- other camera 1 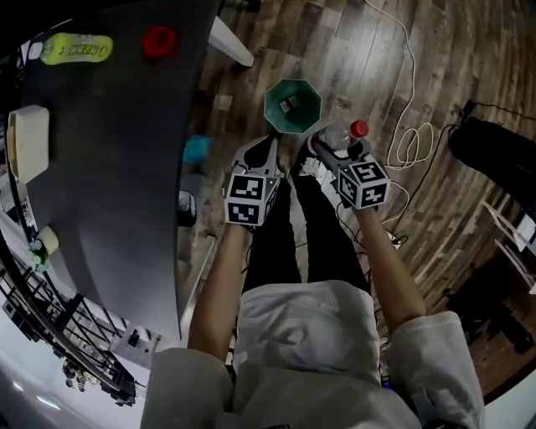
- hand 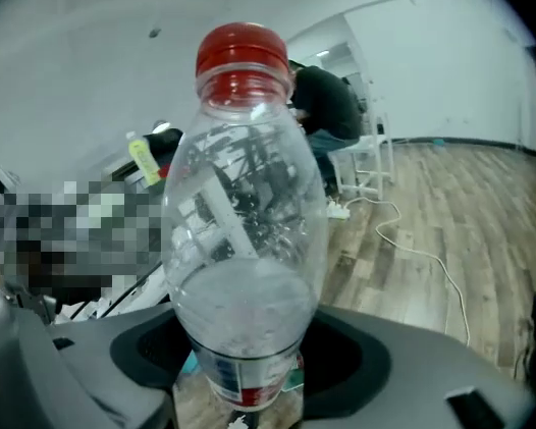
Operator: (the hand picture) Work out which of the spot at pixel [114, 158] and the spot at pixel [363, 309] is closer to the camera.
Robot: The closer one is the spot at pixel [363, 309].
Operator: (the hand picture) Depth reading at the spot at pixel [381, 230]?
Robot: Roughly 0.846 m.
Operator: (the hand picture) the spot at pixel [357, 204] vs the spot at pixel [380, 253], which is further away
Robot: That's the spot at pixel [357, 204].
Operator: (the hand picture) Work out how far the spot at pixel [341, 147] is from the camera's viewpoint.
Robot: The spot at pixel [341, 147] sits about 1.078 m away.
